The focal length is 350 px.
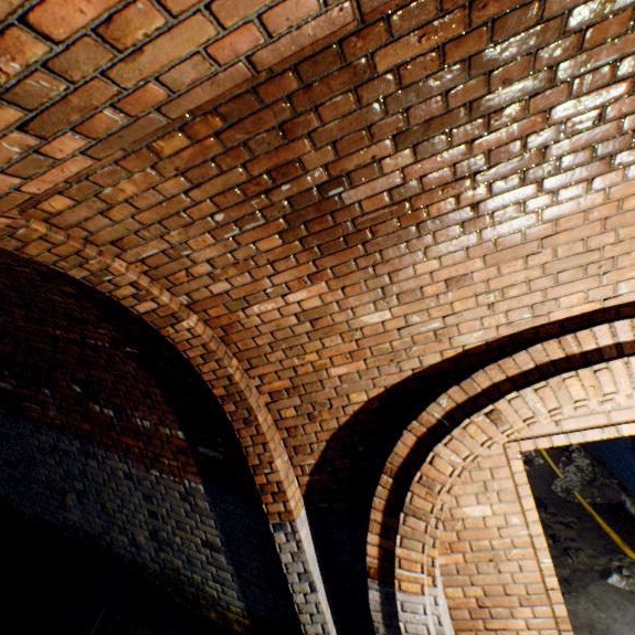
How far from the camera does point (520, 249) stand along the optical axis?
6.67 ft

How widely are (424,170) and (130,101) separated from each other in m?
1.23

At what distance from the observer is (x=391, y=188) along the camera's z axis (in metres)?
1.74

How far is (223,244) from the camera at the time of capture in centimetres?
198

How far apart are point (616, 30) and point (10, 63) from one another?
1819 mm

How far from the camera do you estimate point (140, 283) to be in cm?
211

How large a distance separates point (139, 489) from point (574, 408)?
4.02 m

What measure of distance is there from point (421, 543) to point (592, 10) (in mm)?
3001

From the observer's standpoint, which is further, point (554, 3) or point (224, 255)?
point (224, 255)

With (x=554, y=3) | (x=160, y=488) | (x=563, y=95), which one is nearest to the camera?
(x=554, y=3)

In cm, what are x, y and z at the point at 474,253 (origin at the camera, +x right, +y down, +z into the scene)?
(93, -38, 207)

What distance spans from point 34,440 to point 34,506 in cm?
84

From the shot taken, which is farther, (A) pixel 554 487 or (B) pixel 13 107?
(A) pixel 554 487

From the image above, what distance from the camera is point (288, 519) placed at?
2.99m

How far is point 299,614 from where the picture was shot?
3052mm

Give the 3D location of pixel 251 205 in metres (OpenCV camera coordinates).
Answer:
(-0.33, -0.55, 1.75)

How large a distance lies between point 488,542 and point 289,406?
6.50ft

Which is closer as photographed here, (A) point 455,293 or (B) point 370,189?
(B) point 370,189

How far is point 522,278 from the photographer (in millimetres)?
2158

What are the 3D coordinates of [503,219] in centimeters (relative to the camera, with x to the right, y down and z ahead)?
(101, -54, 191)

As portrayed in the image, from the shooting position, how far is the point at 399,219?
1.90 metres

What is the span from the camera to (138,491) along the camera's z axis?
375 cm

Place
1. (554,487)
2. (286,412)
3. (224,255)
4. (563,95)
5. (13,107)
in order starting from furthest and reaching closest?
(554,487) > (286,412) > (224,255) > (563,95) > (13,107)
